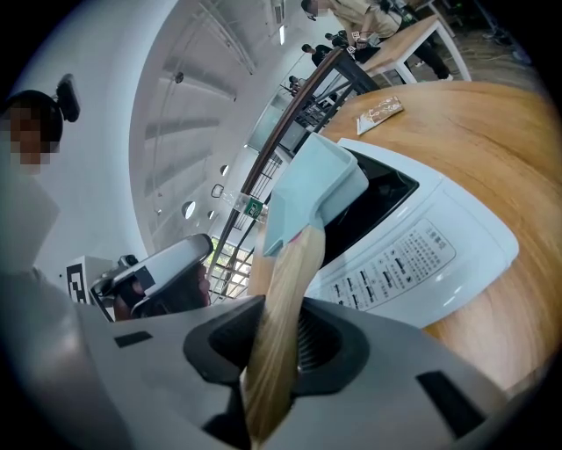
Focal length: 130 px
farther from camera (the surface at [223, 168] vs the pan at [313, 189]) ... The surface at [223, 168]
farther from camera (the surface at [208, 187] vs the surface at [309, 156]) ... The surface at [208, 187]
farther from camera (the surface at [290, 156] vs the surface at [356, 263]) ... The surface at [290, 156]
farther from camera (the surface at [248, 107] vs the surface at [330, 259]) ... The surface at [248, 107]
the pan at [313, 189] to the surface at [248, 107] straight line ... 21.9ft
